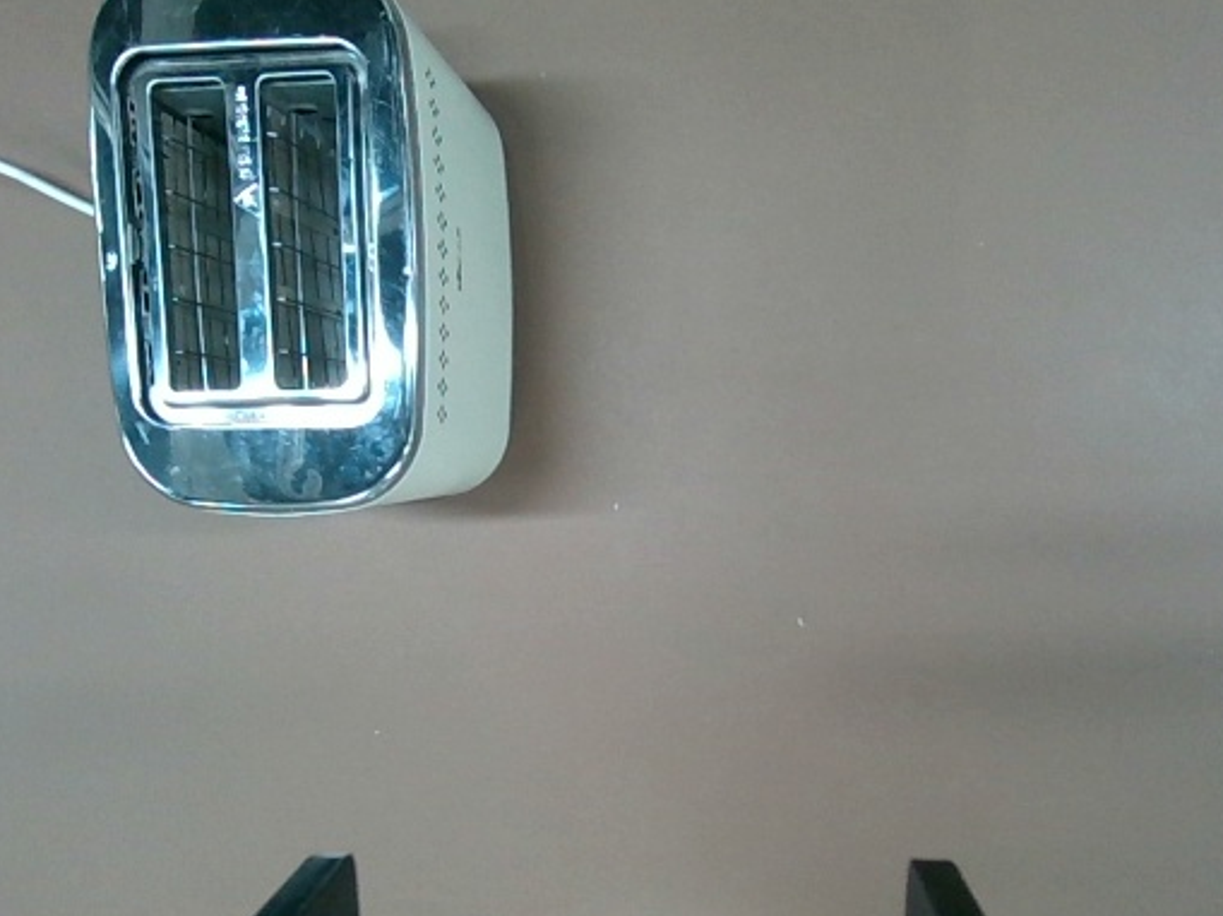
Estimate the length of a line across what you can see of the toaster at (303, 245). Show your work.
Real span ≈ 20.6 cm
Endpoints: (99, 245), (508, 245)
Apparent span = 508 − 99 = 409 px
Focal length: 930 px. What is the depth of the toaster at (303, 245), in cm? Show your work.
Distance = focal length × real span / apparent span = 930 × 20.6 / 409 = 46.8 cm
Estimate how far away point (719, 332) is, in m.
0.586
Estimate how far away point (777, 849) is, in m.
0.619
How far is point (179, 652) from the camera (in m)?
0.639
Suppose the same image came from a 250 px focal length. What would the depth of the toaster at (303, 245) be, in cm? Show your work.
Distance = focal length × real span / apparent span = 250 × 20.6 / 409 = 12.6 cm
